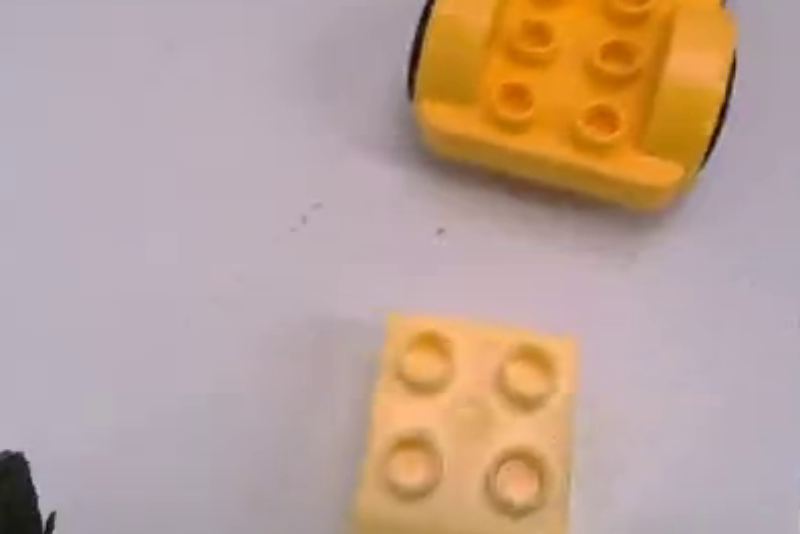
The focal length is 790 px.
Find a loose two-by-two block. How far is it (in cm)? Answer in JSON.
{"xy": [464, 490], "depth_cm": 11.8}
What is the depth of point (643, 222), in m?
0.16
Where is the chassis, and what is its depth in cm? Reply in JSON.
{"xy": [575, 59], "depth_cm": 15.4}
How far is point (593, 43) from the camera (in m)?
0.16
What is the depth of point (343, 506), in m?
0.14
